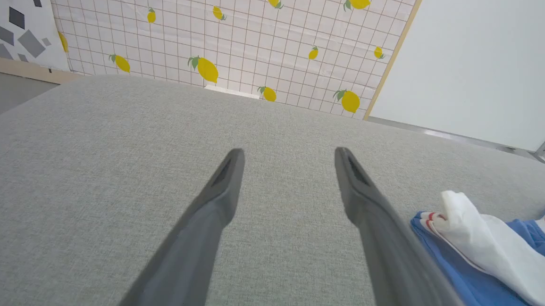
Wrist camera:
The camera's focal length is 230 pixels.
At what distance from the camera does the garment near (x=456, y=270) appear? Close to 19.1 cm.
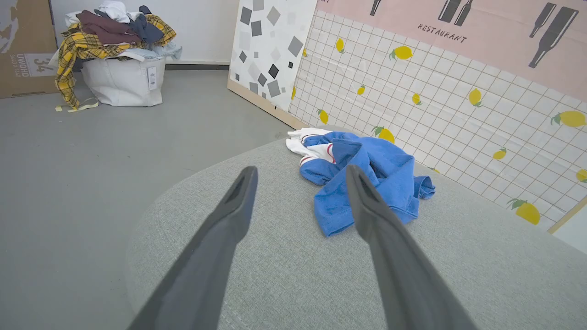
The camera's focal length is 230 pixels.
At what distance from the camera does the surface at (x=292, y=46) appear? Close to 116.5 cm.
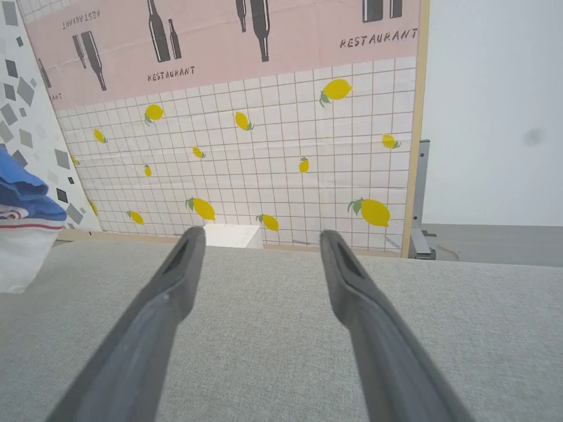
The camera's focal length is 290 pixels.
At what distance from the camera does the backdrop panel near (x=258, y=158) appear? Close to 89.6 cm.
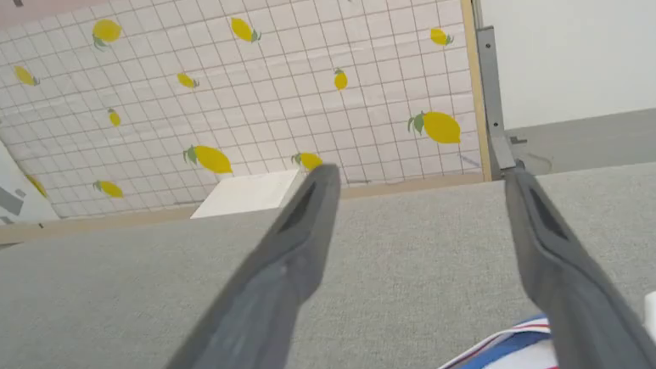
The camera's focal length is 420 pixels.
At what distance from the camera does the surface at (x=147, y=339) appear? Close to 39.8 cm.
